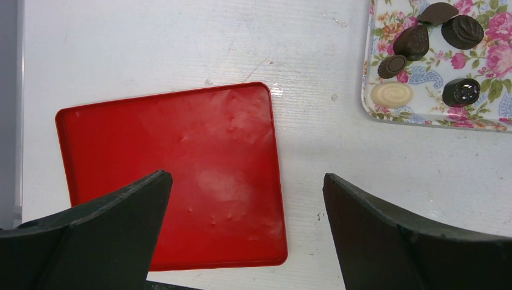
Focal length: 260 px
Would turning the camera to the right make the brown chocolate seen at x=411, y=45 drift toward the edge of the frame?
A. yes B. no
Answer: B
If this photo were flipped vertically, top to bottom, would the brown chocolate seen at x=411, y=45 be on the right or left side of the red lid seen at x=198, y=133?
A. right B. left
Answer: A
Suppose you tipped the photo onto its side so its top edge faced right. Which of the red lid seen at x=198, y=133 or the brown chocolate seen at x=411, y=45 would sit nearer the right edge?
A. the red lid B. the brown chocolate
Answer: B
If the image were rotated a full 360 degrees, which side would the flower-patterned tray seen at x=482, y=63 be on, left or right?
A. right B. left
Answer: A
